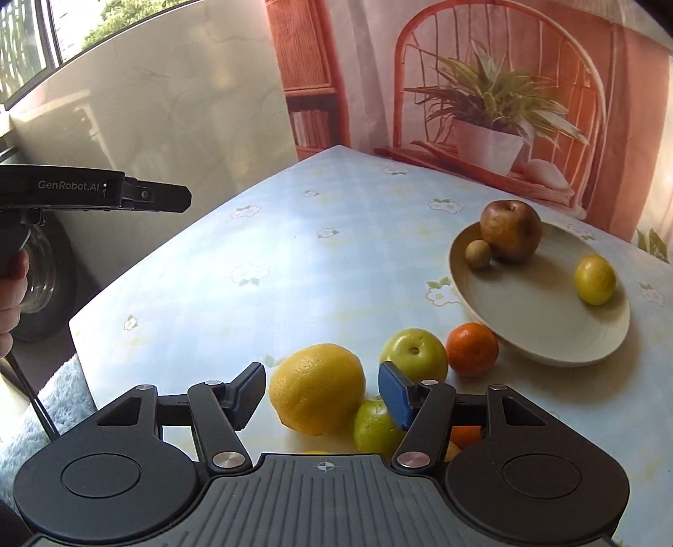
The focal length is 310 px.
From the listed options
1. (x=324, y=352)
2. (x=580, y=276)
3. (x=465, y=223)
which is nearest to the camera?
(x=324, y=352)

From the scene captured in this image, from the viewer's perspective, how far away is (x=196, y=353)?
26.8 centimetres

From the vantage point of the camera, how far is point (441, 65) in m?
0.422

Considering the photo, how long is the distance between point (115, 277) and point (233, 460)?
4.470ft

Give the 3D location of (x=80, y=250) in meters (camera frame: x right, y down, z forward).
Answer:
(-0.979, -0.174, 0.990)

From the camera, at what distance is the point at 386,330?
25.6 cm

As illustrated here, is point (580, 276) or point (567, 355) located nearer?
point (567, 355)

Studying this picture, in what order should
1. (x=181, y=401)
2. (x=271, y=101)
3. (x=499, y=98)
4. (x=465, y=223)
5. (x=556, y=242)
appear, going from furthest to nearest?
1. (x=271, y=101)
2. (x=499, y=98)
3. (x=465, y=223)
4. (x=556, y=242)
5. (x=181, y=401)

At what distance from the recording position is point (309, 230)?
0.380 meters

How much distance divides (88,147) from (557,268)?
1.257 metres

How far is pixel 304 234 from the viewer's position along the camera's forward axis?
1.232 ft

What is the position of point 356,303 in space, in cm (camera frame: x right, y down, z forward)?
(3.0, 0.8, 28.4)

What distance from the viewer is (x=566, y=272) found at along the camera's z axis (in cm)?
25.8

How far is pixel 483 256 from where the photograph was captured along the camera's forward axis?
26.9cm

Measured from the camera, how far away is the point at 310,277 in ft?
1.046

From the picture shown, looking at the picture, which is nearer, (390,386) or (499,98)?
(390,386)

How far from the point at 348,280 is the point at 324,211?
14.5 cm

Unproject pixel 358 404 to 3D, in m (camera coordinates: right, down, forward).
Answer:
(0.023, 0.070, 0.190)

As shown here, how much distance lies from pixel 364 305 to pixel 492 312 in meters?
0.115

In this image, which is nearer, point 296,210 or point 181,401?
point 181,401

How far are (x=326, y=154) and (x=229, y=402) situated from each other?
57.8 cm

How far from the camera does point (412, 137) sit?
579mm

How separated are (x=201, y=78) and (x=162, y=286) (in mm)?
793
